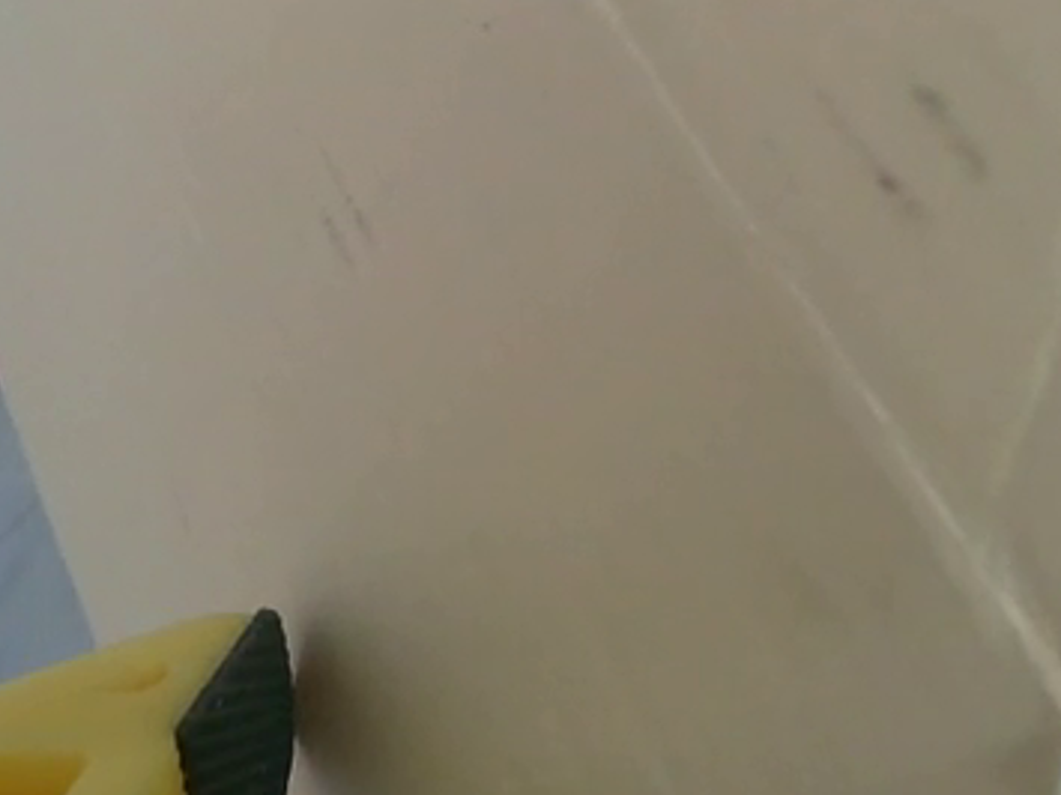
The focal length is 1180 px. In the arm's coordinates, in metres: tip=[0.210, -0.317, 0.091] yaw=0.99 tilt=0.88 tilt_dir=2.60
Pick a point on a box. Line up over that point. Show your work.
Box: at (736, 261)
Spot straight below the gripper: (549, 678)
Offset right in the image ≈ 0.013 m
Offset up in the image ≈ 0.019 m
Image right, in the arm's axes = (cos(yaw), sin(yaw)) = (cos(0.99), sin(0.99)) = (0.549, 0.836)
Image up, in the arm's axes = (-sin(yaw), cos(yaw)) = (-0.836, 0.549)
Move = offset right · image right + offset up · image up = 0.013 · (0.549, 0.836) + 0.019 · (-0.836, 0.549) = (-0.009, 0.021) m
Target = tip + move = (0.210, -0.317) + (-0.009, 0.021) = (0.201, -0.296) m
Distance to move = √((-0.009)² + 0.021²) = 0.023 m
Lined up already (within 0.02 m)? 0.023 ≥ 0.02, so no
